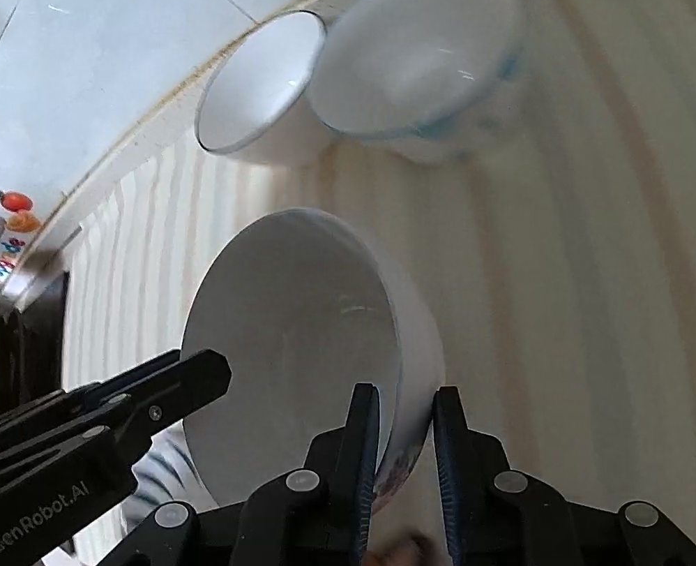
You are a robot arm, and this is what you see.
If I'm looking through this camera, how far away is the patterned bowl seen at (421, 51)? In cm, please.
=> approx. 23 cm
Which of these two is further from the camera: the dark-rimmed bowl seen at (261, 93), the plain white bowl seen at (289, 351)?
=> the dark-rimmed bowl
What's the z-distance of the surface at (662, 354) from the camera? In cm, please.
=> approx. 14 cm
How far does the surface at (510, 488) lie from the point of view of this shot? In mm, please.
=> approx. 69 mm
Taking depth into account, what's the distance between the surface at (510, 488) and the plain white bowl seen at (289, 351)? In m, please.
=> approx. 0.10 m
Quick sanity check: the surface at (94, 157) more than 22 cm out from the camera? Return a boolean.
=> true
